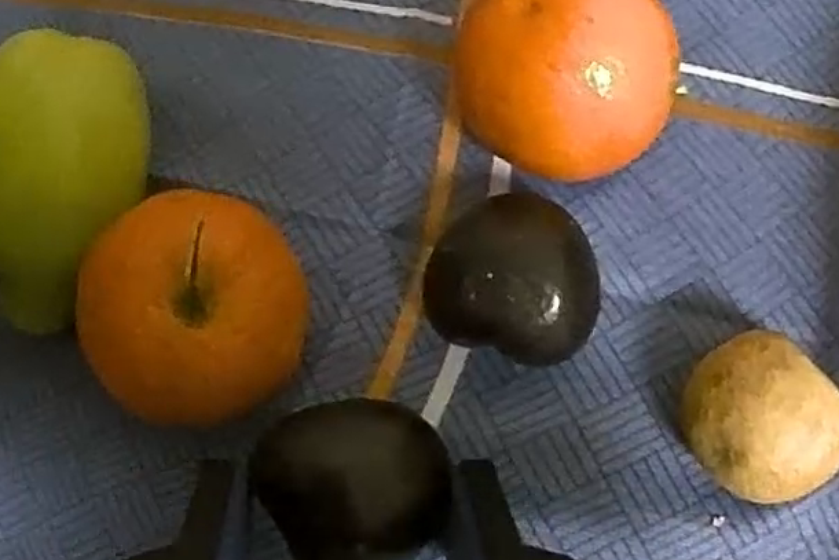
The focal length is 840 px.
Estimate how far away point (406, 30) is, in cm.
15.2
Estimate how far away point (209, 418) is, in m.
0.124
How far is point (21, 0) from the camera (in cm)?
17.7
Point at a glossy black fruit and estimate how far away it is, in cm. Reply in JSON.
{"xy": [354, 480], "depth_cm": 11.1}
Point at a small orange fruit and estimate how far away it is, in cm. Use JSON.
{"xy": [567, 52], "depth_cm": 11.4}
